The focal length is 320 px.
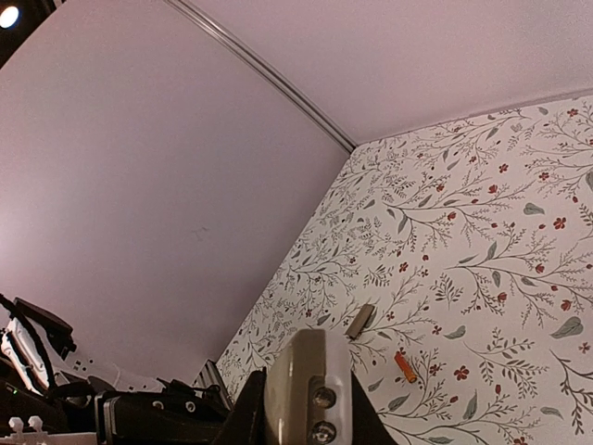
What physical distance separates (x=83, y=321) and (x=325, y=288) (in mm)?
592

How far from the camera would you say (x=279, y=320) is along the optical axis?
0.63 m

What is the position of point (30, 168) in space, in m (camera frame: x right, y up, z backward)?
(-0.641, 0.128, -0.562)

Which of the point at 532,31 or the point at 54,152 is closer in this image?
the point at 532,31

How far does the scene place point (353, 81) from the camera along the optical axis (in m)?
0.68

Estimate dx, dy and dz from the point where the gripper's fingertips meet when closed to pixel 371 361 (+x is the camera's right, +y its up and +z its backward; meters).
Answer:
(0.097, -0.133, -0.294)

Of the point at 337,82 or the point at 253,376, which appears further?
the point at 337,82

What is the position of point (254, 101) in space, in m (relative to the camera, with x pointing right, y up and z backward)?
(-0.117, 0.325, -0.810)

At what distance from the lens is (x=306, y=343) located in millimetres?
72

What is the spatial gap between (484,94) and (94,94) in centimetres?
85.8

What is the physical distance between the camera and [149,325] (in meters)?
0.70

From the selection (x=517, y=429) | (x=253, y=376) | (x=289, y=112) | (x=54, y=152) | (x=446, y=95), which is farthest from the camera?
(x=289, y=112)

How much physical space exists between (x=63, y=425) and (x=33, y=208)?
2.156 ft

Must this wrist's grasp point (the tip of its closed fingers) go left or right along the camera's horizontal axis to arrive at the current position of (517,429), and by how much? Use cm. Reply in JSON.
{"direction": "right", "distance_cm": 19.5}

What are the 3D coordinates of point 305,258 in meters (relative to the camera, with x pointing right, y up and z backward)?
(0.018, -0.083, -0.714)

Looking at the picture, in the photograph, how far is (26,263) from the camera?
1.848 feet

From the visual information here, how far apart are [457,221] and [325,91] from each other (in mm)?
517

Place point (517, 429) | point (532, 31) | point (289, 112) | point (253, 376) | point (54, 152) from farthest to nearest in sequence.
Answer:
point (289, 112), point (54, 152), point (532, 31), point (517, 429), point (253, 376)

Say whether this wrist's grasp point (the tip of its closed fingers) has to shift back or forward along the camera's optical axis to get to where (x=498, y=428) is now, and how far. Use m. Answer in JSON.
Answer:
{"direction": "forward", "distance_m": 0.112}

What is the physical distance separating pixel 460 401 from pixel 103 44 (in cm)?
99.5

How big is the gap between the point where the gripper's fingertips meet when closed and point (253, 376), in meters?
0.02

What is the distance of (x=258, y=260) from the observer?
824mm

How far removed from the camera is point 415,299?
1.294ft

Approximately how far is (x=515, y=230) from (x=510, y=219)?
0.069 ft

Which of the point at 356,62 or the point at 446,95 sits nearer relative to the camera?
the point at 446,95

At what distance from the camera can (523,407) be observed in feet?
0.66

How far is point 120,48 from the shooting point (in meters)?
0.64
